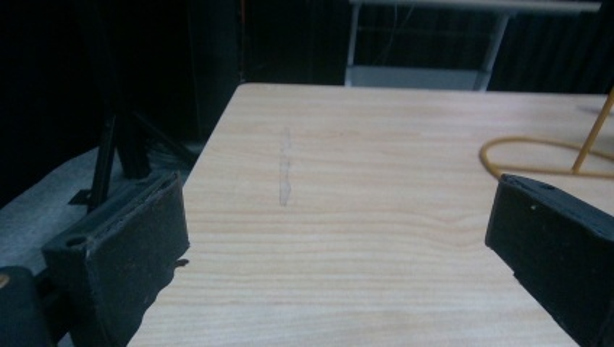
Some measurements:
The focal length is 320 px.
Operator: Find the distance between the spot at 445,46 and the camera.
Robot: 183.7 cm
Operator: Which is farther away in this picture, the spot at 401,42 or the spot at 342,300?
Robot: The spot at 401,42
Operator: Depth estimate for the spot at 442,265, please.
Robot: 19.2 cm
